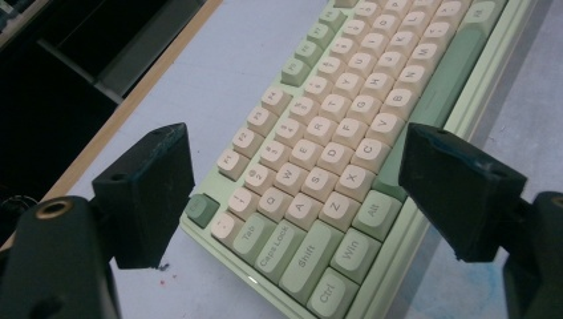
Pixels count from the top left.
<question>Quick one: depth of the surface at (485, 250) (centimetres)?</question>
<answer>roughly 7.4 cm</answer>
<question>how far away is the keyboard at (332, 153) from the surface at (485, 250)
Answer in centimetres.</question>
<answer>roughly 10.5 cm</answer>
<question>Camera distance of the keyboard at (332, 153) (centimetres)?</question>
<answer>roughly 17.3 cm</answer>
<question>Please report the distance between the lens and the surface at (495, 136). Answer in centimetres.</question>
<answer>roughly 16.4 cm</answer>
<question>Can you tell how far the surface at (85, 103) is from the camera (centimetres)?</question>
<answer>roughly 143.8 cm</answer>
